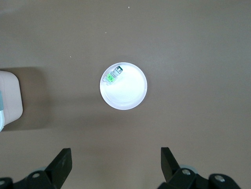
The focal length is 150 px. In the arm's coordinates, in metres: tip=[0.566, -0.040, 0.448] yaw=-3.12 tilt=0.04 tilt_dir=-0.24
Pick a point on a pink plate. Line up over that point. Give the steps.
Pink plate: pixel (131, 92)
Going straight down, the gripper lands at: (126, 98)
Offset right in the image ≈ 0.017 m
Offset up in the image ≈ 0.022 m
Image right, in the arm's axes = (cos(yaw), sin(yaw)) = (cos(-3.12), sin(-3.12)) = (-1.000, -0.022)
Image up, in the arm's axes = (-sin(yaw), cos(yaw)) = (0.022, -1.000)
Move = offset right × image right + offset up × image up = 0.017 × (-1.000, -0.022) + 0.022 × (0.022, -1.000) = (-0.017, -0.022) m
Goal = tip + move = (0.566, -0.040) + (-0.017, -0.022) = (0.549, -0.062) m
Distance to move = √((-0.017)² + (-0.022)²) = 0.028 m
Lined up to begin with (within 0.02 m)? 0.028 ≥ 0.02, so no
